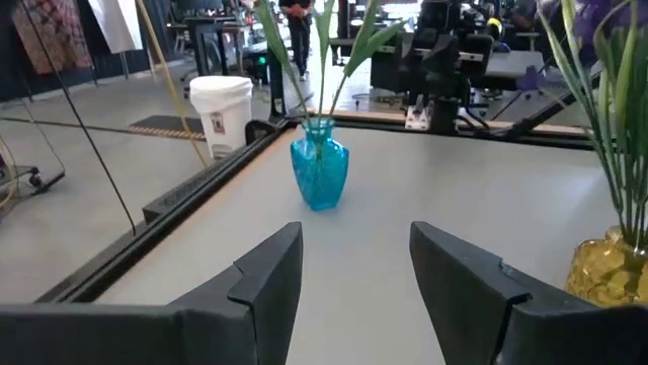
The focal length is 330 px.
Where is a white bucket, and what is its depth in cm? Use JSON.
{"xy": [221, 92], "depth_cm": 234.9}
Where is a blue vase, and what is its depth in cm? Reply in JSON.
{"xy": [318, 153], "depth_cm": 45.4}
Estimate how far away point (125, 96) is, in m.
4.487
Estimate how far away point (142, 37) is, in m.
5.253
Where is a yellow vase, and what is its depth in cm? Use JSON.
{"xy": [609, 273], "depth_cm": 27.0}
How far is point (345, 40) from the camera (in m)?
1.313
